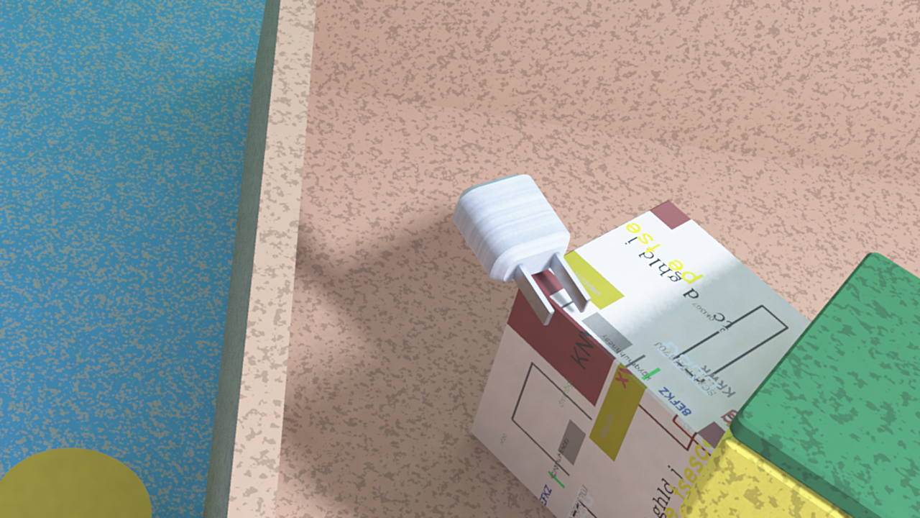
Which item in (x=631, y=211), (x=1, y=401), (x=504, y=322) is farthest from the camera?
(x=631, y=211)

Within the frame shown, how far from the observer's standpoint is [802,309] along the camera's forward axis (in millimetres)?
659

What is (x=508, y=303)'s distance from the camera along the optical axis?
63.0cm

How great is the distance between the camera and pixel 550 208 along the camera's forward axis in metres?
0.534

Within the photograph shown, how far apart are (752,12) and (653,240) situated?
144 mm

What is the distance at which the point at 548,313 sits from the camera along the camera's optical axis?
1.694 feet

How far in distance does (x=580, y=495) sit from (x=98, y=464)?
144 millimetres

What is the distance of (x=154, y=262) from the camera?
612 mm

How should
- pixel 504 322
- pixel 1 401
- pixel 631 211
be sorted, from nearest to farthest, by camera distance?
pixel 1 401 < pixel 504 322 < pixel 631 211

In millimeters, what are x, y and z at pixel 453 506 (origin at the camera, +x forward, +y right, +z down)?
(563, -2, 76)

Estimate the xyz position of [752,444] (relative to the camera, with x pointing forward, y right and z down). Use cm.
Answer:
(43.1, 6.8, 4.3)

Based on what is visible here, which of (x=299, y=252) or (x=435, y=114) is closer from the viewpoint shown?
(x=299, y=252)

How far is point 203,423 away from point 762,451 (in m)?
0.204

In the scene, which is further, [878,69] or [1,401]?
[878,69]

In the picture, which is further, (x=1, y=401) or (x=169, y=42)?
(x=169, y=42)

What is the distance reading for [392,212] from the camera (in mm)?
649

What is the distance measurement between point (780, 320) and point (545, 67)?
0.176 m

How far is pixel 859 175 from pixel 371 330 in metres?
0.224

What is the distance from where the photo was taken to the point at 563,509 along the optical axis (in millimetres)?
563

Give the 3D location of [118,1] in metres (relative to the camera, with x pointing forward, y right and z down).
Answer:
(0.705, -0.130, -0.098)

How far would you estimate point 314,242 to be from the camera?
2.070ft

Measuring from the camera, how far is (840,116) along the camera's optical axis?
701 mm

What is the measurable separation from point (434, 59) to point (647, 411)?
21.0cm
